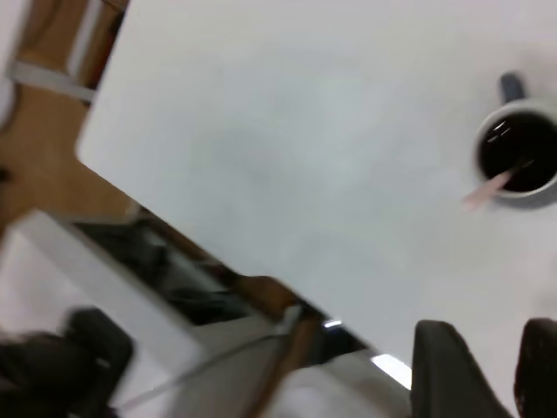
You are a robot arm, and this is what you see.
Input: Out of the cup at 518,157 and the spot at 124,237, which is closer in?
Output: cup at 518,157
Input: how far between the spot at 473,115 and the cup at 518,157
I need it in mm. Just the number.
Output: 85
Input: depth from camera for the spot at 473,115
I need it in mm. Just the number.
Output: 551
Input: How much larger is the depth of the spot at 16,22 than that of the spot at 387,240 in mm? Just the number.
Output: 508
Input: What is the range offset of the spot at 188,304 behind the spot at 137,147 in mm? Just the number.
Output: 710
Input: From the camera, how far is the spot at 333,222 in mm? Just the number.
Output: 622
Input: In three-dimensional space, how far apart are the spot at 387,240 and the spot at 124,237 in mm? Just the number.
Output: 1119
